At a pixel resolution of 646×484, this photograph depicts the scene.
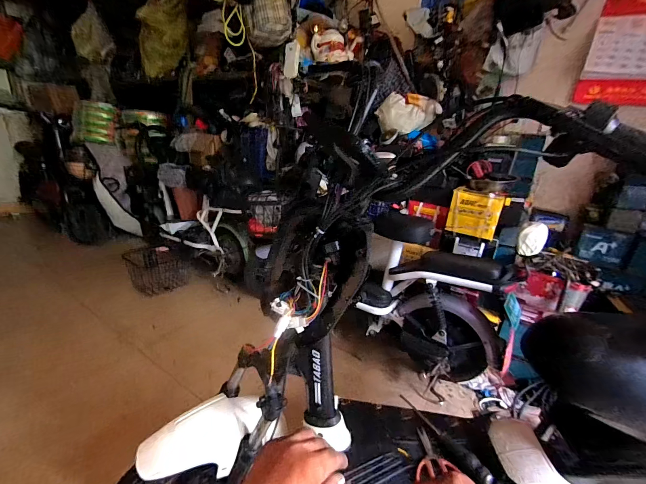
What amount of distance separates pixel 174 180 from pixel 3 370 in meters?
1.279

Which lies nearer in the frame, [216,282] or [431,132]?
[431,132]

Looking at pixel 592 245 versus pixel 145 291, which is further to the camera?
pixel 145 291

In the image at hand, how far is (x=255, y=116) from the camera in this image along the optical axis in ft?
5.529

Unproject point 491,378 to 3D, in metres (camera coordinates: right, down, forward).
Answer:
(0.791, 0.641, 1.371)

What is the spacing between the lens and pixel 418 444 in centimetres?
66.4

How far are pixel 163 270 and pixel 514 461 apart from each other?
81.16 inches

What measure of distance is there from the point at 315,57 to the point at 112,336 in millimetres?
1882

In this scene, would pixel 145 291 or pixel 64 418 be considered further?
pixel 145 291

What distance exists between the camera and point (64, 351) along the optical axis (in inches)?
52.43

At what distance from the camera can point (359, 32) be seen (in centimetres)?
176.0

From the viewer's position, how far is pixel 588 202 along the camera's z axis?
1.414 metres

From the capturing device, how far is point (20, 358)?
1261 mm

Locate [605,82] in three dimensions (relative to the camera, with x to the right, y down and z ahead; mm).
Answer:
(1211, -685, 1256)

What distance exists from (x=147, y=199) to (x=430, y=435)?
2.462m

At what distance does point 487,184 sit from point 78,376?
1899mm

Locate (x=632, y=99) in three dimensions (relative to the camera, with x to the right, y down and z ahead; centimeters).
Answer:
(135.9, -62.5, 128.7)

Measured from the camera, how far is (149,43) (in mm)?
1885

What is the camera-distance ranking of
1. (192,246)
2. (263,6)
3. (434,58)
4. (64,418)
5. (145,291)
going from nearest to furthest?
(64,418)
(263,6)
(434,58)
(145,291)
(192,246)

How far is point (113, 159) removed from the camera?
7.576 ft

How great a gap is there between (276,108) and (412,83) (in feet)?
2.590

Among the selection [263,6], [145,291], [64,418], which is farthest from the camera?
[145,291]

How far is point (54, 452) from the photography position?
91.1cm
